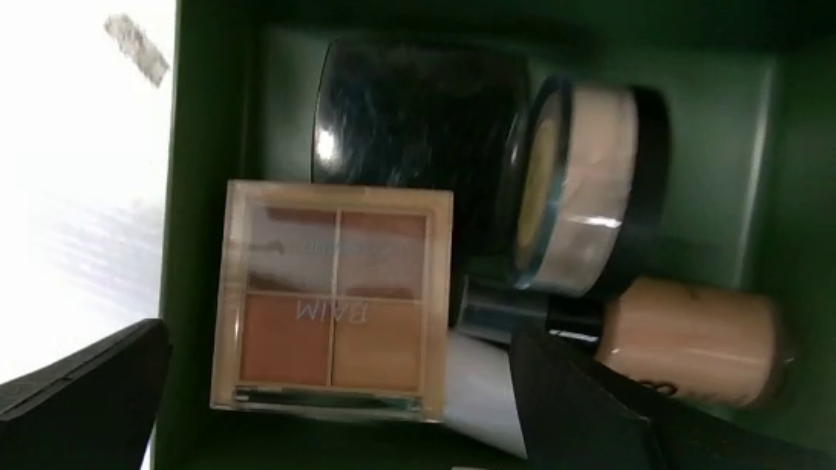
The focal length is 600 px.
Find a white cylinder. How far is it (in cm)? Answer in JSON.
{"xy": [480, 400], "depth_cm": 18.4}
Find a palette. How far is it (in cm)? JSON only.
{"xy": [334, 271], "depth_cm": 17.6}
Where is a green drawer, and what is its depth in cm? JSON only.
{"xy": [735, 45], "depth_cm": 19.5}
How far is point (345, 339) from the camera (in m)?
0.175
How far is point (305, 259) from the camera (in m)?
0.177
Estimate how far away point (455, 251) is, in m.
0.186
